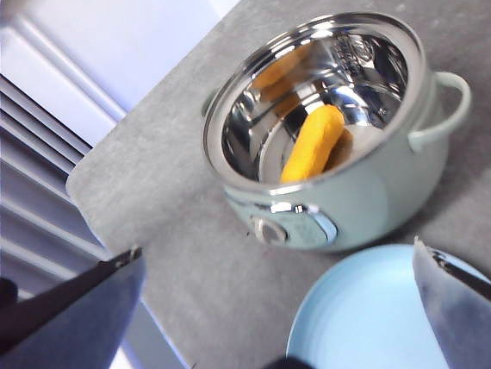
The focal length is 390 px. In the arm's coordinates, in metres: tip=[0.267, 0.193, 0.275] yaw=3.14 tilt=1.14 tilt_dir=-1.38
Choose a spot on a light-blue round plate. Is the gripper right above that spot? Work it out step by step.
Light-blue round plate: pixel (362, 339)
Spot straight below the gripper: below the image
Error right in the image: about -0.026 m
Error up in the image: about 0.061 m
Image right, in the arm's axes = (cos(yaw), sin(yaw)) = (cos(3.14), sin(3.14)) = (-1.000, 0.002)
Image up, in the arm's axes = (-sin(yaw), cos(yaw)) = (-0.002, -1.000)
Move = error right * image right + error up * image up = -0.026 * (-1.000, 0.002) + 0.061 * (-0.002, -1.000) = (0.026, -0.061) m
Target = tip + move = (0.267, 0.193) + (0.026, -0.061) = (0.293, 0.132) m
Distance to move = sqrt(0.026^2 + (-0.061)^2) = 0.066 m
Lined up (within 0.02 m)? 0.066 >= 0.02, so no
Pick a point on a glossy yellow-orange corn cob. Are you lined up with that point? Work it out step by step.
Glossy yellow-orange corn cob: pixel (314, 143)
Spot straight below the gripper: below the image
Error right in the image: about -0.031 m
Error up in the image: about 0.239 m
Image right, in the arm's axes = (cos(yaw), sin(yaw)) = (cos(3.14), sin(3.14)) = (-1.000, 0.002)
Image up, in the arm's axes = (-sin(yaw), cos(yaw)) = (-0.002, -1.000)
Move = error right * image right + error up * image up = -0.031 * (-1.000, 0.002) + 0.239 * (-0.002, -1.000) = (0.031, -0.239) m
Target = tip + move = (0.267, 0.193) + (0.031, -0.239) = (0.298, -0.046) m
Distance to move = sqrt(0.031^2 + (-0.239)^2) = 0.241 m
Lined up (within 0.02 m)? 0.241 >= 0.02, so no
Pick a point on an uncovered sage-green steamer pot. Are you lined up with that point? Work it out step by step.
Uncovered sage-green steamer pot: pixel (362, 197)
Spot straight below the gripper: below the image
Error right in the image: about 0.010 m
Error up in the image: about 0.142 m
Image right, in the arm's axes = (cos(yaw), sin(yaw)) = (cos(3.14), sin(3.14)) = (-1.000, 0.002)
Image up, in the arm's axes = (-sin(yaw), cos(yaw)) = (-0.002, -1.000)
Move = error right * image right + error up * image up = 0.010 * (-1.000, 0.002) + 0.142 * (-0.002, -1.000) = (-0.010, -0.142) m
Target = tip + move = (0.267, 0.193) + (-0.010, -0.142) = (0.257, 0.051) m
Distance to move = sqrt((-0.010)^2 + (-0.142)^2) = 0.142 m
Lined up (within 0.02 m)? 0.142 >= 0.02, so no
